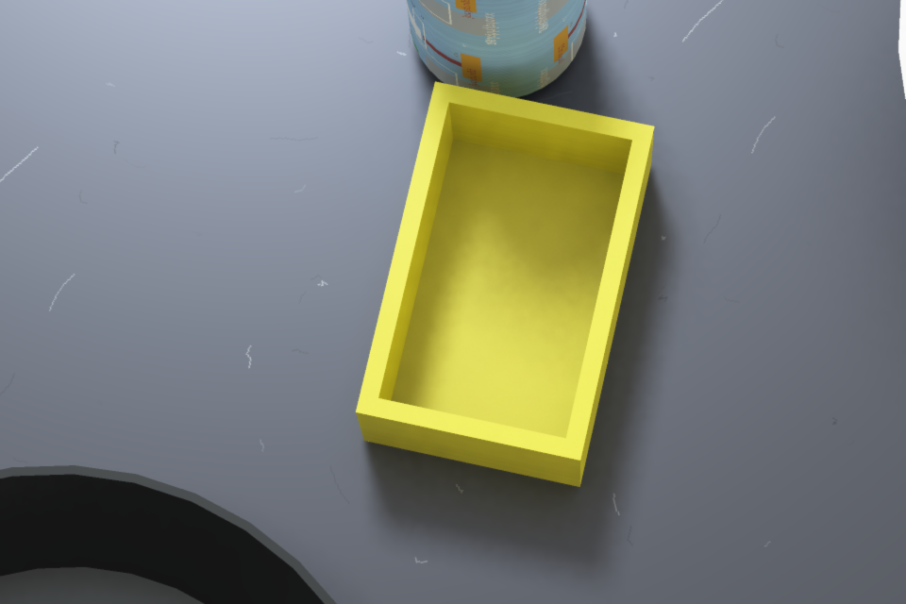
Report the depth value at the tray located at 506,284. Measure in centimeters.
112.3 centimeters.
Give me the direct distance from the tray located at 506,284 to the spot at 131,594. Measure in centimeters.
Somewhere around 16.8 centimeters.
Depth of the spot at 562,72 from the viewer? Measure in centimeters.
Close to 113.8 centimeters.
